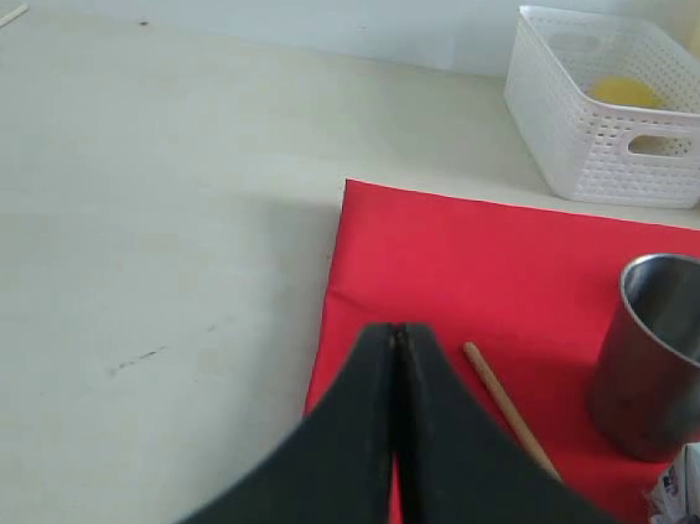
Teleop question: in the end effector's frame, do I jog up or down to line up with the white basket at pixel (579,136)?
down

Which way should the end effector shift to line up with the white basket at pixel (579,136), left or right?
right

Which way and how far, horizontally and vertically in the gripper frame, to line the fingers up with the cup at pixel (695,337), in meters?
0.155 meters to the right, 0.104 meters down

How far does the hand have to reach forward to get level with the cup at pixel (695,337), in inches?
roughly 6.9 inches

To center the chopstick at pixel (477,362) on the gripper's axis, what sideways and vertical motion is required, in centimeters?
4.4 centimeters to the right, 12.5 centimeters down

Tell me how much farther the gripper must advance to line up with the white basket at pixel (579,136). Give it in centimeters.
roughly 34.7 centimeters

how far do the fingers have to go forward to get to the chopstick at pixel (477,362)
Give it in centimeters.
roughly 18.0 centimeters

